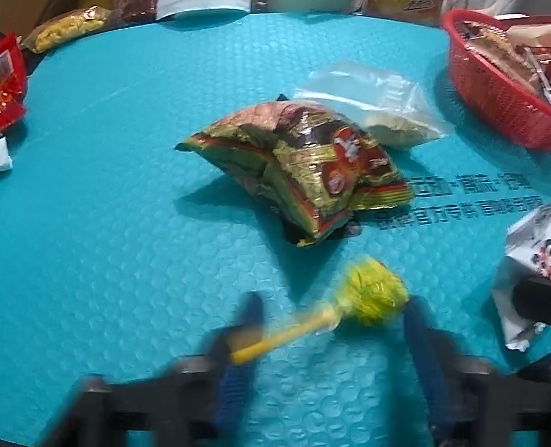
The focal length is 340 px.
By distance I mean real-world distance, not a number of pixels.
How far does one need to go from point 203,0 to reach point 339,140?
221 millimetres

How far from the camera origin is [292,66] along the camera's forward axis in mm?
237

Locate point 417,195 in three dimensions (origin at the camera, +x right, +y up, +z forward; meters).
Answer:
(0.080, 0.016, 0.176)

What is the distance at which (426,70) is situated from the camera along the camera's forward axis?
0.854 ft

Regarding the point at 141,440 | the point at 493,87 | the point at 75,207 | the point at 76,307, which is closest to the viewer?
the point at 141,440

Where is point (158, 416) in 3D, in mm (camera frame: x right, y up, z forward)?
(-28, -43, 64)

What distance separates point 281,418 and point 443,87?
0.922 feet

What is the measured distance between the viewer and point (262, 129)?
0.137 meters

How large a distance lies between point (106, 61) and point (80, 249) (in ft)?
0.604

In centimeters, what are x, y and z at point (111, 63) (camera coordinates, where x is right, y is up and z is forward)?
(-14.4, 13.1, 23.4)

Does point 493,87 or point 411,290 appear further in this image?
point 493,87

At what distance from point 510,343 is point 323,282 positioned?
0.301ft

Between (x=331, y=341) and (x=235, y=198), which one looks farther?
(x=235, y=198)

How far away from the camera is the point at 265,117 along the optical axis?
13.8cm

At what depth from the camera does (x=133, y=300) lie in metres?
0.132

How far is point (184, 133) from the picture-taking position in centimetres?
19.1

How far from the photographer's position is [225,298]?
0.136 m

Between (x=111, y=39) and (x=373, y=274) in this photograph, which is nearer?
(x=373, y=274)

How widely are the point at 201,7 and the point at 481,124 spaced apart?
26.5 centimetres

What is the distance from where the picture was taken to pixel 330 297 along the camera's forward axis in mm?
138

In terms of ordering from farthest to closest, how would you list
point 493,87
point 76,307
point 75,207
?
point 493,87
point 75,207
point 76,307

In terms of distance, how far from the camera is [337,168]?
0.415 feet

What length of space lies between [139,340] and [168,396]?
0.194 ft
